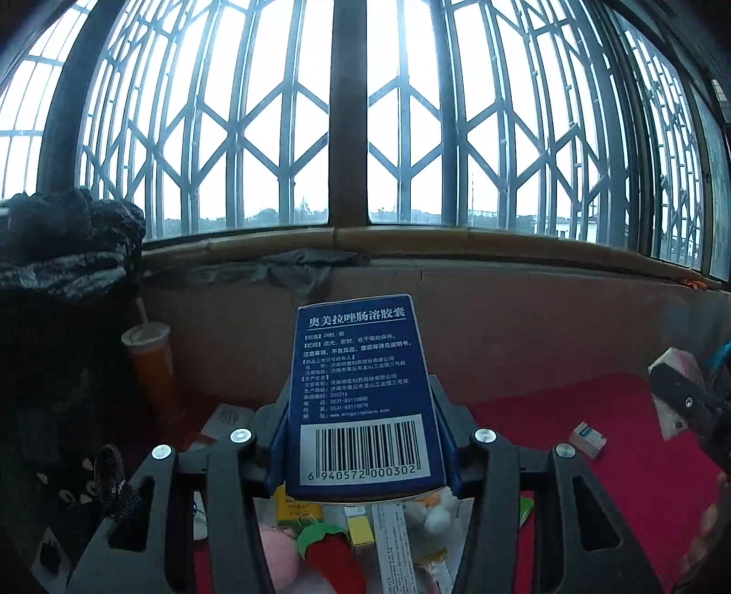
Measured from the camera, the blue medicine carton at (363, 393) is 9.0 centimeters away.
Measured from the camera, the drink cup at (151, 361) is 33.7 centimeters away.
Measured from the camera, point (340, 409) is 8.7 centimeters away.
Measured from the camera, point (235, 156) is 54.9 centimeters away.
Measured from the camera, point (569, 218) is 62.2 centimeters away.
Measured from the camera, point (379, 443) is 7.9 centimeters away.
